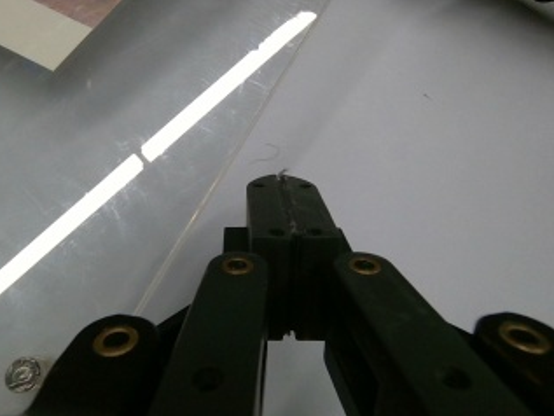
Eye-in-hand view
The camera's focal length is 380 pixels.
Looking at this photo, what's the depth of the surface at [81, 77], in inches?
Around 6.1 in.
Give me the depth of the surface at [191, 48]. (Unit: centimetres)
Close to 18.2 cm.
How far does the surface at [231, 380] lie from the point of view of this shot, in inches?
Around 1.9 in.
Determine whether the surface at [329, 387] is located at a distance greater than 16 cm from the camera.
Nope
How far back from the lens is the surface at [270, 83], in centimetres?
Around 18.1 cm.
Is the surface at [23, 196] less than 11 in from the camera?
Yep
